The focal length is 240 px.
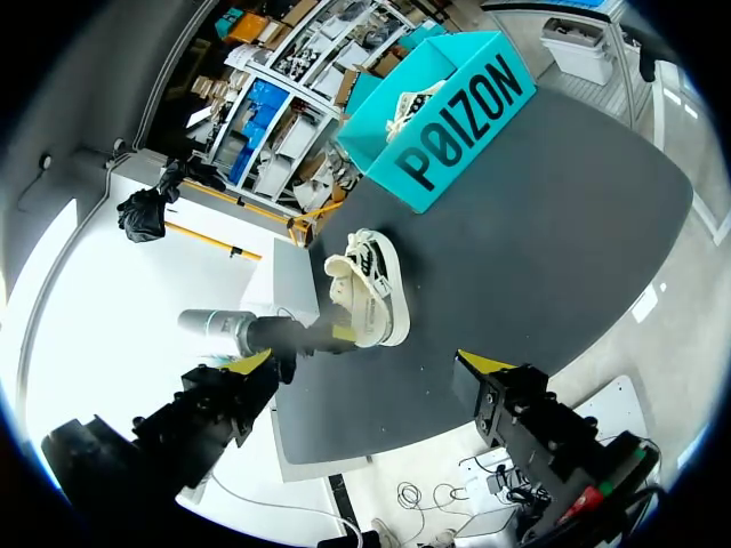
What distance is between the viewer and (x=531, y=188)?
29.7cm

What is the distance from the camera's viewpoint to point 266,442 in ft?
3.330

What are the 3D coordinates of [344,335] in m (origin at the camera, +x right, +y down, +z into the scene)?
(-0.037, 0.102, 0.380)

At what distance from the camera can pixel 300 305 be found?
0.637m

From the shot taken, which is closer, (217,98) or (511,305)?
(511,305)

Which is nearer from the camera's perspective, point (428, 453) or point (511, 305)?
point (511, 305)

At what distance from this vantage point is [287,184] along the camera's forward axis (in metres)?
2.670

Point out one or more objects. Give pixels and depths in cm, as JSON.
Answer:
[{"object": "shoe", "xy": [368, 291], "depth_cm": 44.1}]

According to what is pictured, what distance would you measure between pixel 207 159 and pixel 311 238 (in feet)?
4.788

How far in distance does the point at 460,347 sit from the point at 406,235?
10.08 inches

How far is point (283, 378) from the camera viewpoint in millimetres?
362

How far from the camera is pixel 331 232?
74.6cm

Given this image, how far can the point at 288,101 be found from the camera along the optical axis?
5.455 ft

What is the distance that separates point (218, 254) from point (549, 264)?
94.57 inches

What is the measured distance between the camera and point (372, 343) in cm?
38.5

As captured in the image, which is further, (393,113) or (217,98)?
(217,98)

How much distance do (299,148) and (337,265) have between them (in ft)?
6.986

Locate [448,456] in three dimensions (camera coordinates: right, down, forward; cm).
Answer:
(40.3, 91.2, 88.1)
